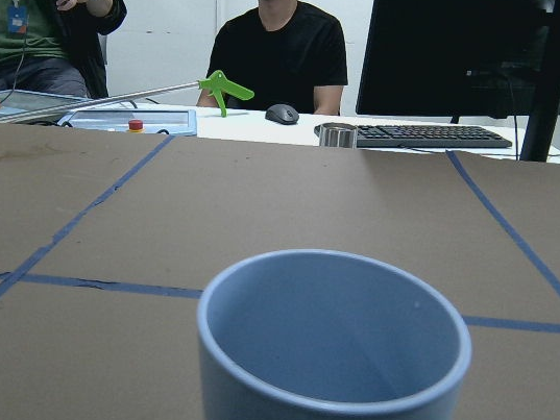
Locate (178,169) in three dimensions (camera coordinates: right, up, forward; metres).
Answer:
(-0.122, 0.049, 0.578)

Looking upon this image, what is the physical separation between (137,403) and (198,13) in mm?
2484

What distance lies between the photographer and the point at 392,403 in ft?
0.367

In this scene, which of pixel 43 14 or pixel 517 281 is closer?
pixel 517 281

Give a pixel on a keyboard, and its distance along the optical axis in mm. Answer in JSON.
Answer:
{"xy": [430, 136], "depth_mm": 1142}

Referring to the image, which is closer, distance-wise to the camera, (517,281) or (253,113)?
(517,281)

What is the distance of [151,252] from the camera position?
38.6 cm

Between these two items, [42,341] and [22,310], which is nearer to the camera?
[42,341]

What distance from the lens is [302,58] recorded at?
1.543m

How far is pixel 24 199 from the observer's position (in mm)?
466

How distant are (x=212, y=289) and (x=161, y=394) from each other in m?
0.125

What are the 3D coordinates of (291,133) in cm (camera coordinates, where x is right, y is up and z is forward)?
(2.7, 18.2, 115.2)

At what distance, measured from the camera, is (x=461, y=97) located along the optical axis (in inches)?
30.64

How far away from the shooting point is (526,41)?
0.759 metres

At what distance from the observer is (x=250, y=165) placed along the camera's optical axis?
1.990 ft

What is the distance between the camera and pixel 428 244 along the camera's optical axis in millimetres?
432

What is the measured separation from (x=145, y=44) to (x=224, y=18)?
443mm
